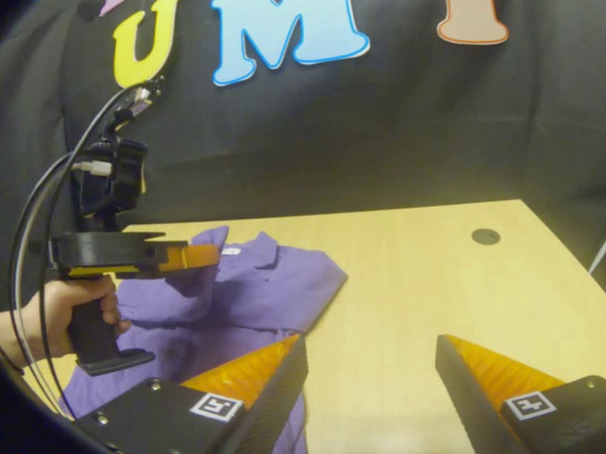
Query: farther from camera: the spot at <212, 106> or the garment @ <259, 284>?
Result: spot at <212, 106>
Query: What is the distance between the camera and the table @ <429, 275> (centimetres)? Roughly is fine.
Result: 36
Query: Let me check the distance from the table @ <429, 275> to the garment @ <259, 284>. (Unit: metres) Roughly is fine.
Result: 0.24
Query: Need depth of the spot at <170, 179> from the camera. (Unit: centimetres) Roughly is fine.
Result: 69
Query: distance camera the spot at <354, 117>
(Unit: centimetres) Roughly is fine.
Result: 48
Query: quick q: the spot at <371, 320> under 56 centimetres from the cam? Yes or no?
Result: Yes
